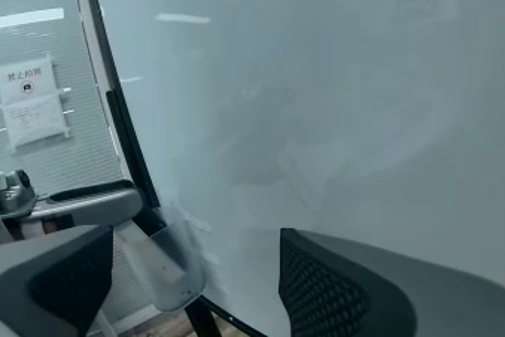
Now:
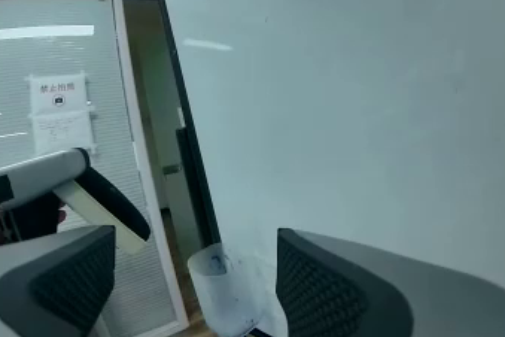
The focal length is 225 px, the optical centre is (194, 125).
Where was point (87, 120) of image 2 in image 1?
[57, 103]
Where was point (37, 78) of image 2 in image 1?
[3, 67]
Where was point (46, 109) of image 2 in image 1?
[15, 98]
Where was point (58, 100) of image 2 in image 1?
[27, 87]
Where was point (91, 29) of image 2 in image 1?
[57, 12]
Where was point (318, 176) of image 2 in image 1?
[223, 123]
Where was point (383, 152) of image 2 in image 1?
[286, 80]
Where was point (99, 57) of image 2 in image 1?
[66, 40]
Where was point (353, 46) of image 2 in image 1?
out of view
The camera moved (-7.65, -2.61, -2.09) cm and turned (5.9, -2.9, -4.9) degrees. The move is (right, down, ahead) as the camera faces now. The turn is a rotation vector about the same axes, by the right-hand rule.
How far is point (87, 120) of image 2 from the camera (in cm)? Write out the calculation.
In image 1: (57, 103)
Lens distortion: too large to triangulate
Estimated depth ≈ 119.4 cm
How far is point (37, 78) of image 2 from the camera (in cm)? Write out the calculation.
In image 1: (3, 67)
Lens distortion: too large to triangulate
Estimated depth ≈ 110.9 cm
